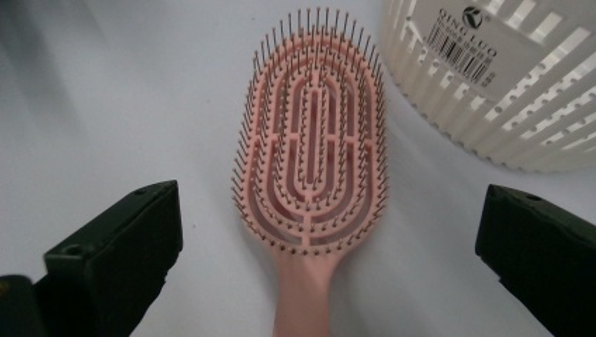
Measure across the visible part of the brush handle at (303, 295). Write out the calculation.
Actual size ≈ 1.9 cm
Edges: (279, 295), (328, 297)
Size in pixels = √((328 - 279)² + (297 - 295)²) = 49 px
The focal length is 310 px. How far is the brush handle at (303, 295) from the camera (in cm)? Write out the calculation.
Depth = focal length × actual size / size in pixels = 310 × 1.9 / 49 = 12.0 cm
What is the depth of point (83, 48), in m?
0.198
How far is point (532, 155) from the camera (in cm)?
13.5
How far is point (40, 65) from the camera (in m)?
0.195
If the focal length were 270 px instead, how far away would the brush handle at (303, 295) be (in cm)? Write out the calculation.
Depth = focal length × actual size / size in pixels = 270 × 1.9 / 49 = 10.5 cm
